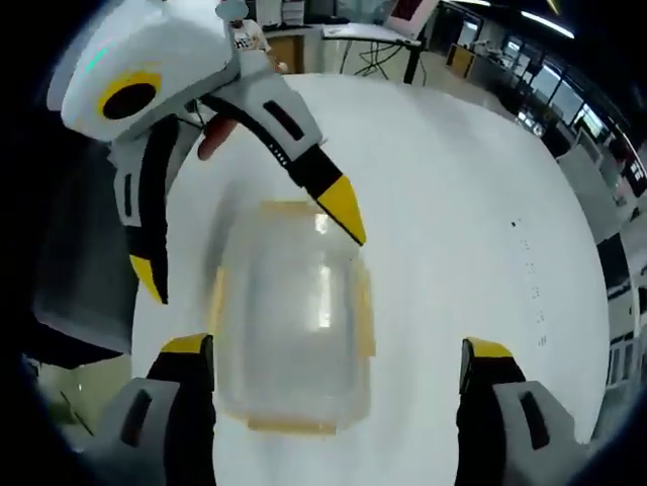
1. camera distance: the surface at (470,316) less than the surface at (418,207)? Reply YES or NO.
YES
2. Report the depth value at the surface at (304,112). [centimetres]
9.4 centimeters or so.
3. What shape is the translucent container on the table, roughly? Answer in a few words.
A rounded rectangle
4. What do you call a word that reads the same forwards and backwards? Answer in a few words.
A palindrome
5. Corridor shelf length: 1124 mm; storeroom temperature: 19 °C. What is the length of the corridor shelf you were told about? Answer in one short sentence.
The corridor shelf is 1124 mm long.
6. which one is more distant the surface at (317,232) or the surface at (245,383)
the surface at (317,232)
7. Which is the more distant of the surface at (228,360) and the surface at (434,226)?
Looks like the surface at (434,226).
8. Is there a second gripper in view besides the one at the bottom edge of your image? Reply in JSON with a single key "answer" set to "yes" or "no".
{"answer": "yes"}
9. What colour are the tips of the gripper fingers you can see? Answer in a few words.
Yellow
